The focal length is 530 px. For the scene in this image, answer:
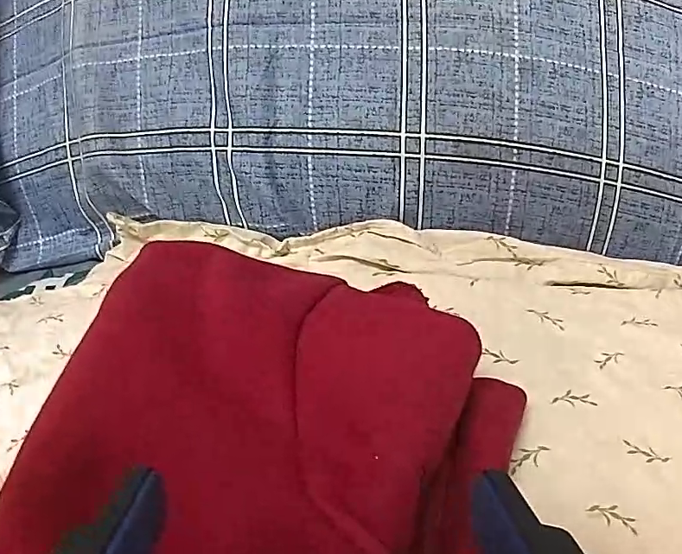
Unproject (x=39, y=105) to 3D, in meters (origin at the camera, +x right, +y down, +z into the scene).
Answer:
(-0.287, -0.173, 0.436)

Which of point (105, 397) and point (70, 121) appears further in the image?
point (70, 121)

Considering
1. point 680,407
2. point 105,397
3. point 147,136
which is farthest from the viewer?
point 147,136

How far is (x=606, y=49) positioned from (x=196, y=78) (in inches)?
12.96

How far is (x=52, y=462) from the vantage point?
0.180 meters

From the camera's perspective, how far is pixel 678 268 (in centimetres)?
37.3

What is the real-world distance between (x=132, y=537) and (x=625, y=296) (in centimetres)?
36.5

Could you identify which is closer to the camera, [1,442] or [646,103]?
[1,442]

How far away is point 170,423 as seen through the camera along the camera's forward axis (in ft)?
0.641

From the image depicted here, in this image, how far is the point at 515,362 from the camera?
30.6 cm

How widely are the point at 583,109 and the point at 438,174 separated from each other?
126mm

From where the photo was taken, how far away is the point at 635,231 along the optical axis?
38.5cm

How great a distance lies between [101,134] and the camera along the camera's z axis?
1.364ft

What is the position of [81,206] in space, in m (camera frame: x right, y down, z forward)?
(-0.241, -0.071, 0.453)

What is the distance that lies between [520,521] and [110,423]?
16.7 centimetres

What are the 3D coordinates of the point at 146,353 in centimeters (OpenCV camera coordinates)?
(-8.7, 3.3, 22.4)

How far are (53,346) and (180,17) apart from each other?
28.5 cm

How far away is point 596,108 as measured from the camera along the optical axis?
36.1 centimetres

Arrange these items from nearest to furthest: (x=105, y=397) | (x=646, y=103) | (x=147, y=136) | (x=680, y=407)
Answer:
(x=105, y=397), (x=680, y=407), (x=646, y=103), (x=147, y=136)

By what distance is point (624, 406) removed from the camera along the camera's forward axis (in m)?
0.261

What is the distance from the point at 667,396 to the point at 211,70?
401 millimetres

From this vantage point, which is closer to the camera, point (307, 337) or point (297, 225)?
point (307, 337)

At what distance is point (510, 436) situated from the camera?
22.8 centimetres
